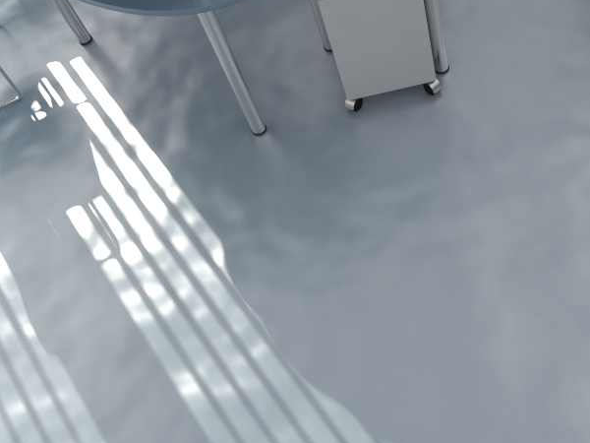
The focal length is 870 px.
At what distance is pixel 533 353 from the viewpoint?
9.03 feet

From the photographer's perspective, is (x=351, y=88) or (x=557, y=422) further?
(x=351, y=88)

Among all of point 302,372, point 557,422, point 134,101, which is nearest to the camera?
point 557,422

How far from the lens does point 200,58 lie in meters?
3.79

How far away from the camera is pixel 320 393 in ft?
9.40

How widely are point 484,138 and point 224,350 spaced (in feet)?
4.03

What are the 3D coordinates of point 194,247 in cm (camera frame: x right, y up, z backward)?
(-38, -10, -329)

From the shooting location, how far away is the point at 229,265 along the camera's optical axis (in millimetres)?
3208

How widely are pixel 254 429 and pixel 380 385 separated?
0.44m

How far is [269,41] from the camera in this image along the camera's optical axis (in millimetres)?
3739

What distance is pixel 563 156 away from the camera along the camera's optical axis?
3101mm

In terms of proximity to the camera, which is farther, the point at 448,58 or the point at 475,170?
the point at 448,58

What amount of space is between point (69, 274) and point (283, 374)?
98cm

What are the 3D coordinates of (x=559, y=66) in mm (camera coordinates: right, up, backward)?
(1016, 596, -3308)

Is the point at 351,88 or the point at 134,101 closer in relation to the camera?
the point at 351,88

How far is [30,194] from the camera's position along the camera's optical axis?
11.9 feet

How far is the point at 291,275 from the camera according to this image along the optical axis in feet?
10.2

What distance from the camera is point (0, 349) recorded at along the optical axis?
3260mm

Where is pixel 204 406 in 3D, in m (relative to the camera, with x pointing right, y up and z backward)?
(-0.30, -0.62, -2.94)

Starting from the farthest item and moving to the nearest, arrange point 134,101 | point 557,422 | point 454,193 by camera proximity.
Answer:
point 134,101 > point 454,193 > point 557,422

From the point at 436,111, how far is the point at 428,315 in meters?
0.86

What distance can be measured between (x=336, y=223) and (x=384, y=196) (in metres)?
0.21

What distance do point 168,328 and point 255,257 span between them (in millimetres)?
398
